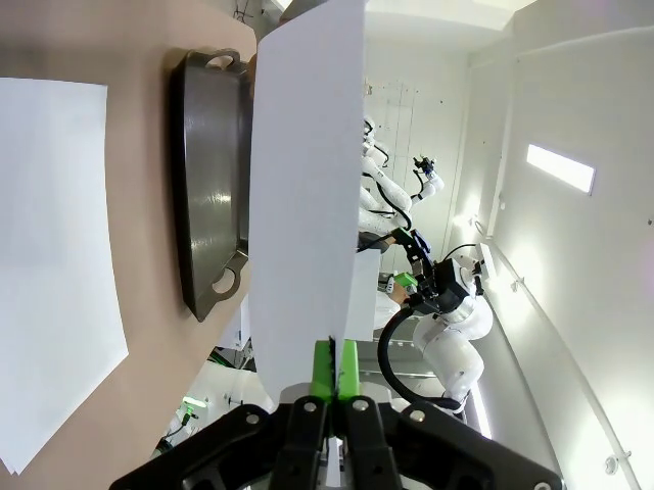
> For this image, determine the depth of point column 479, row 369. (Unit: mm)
approximately 658 millimetres
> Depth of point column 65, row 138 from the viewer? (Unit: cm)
approximately 24.8 centimetres
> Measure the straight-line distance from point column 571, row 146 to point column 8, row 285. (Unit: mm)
approximately 2895 millimetres
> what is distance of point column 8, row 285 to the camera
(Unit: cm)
approximately 20.0 centimetres
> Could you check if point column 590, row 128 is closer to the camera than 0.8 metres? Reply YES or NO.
NO
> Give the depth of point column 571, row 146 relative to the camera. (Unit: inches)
approximately 85.4 inches
